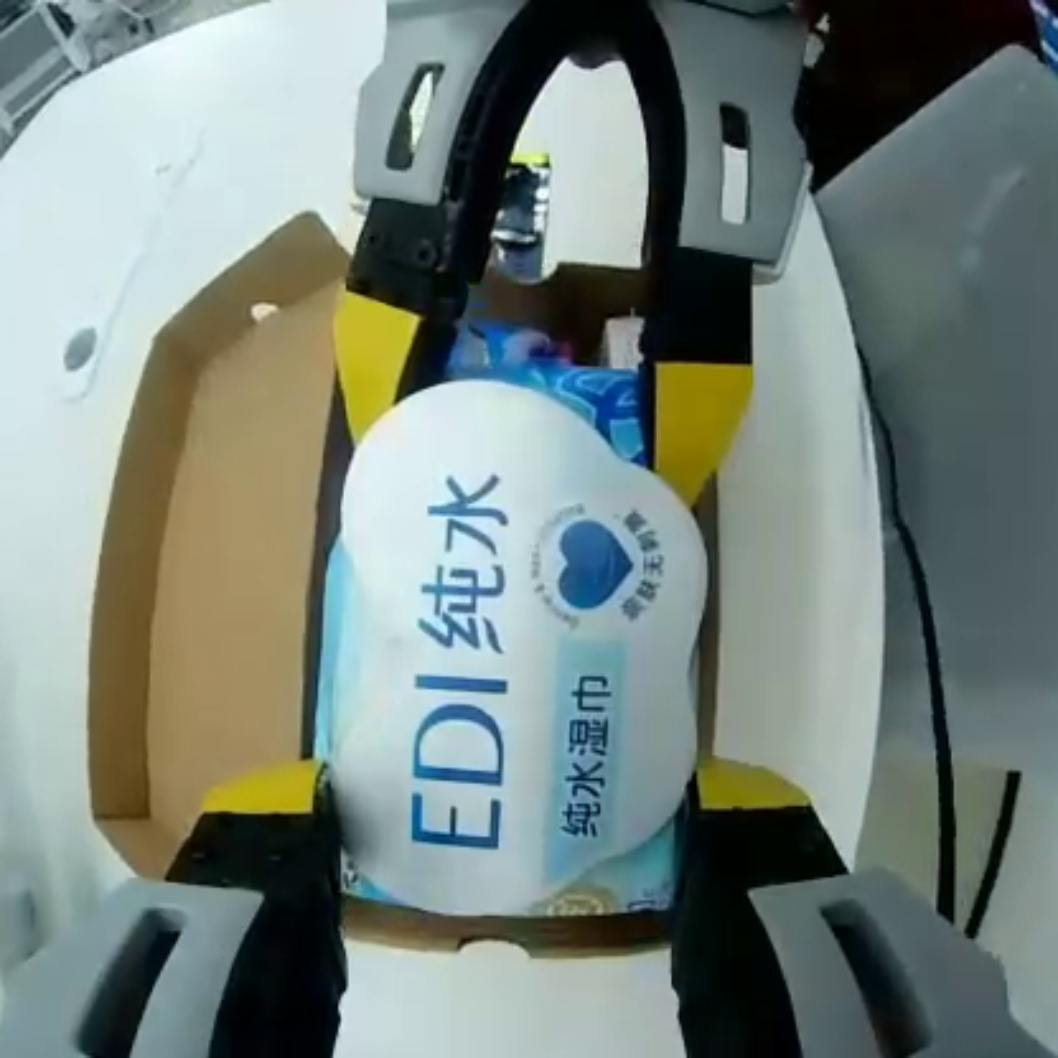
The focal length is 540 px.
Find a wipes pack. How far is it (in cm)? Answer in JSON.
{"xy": [522, 576], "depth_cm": 10.1}
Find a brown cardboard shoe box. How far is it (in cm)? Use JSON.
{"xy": [222, 520], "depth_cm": 24.2}
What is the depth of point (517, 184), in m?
0.334
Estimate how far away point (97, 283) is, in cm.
34.7
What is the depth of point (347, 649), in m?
0.105
